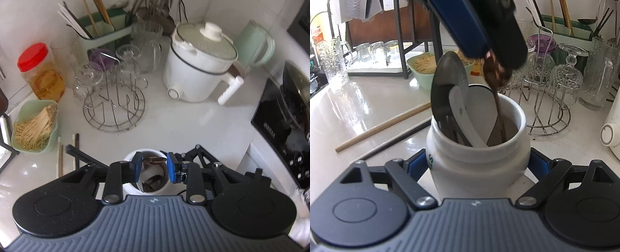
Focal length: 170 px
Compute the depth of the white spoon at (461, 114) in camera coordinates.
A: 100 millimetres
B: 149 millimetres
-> A
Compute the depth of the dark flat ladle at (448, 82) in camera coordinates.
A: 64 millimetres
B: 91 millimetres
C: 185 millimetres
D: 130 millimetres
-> B
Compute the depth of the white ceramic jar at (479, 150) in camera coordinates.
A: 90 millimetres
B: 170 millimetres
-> A
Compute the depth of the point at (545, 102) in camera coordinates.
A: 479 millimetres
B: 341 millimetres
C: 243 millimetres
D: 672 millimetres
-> B
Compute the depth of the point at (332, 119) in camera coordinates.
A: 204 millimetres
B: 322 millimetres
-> B
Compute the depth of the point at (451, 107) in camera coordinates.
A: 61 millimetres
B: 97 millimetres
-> B
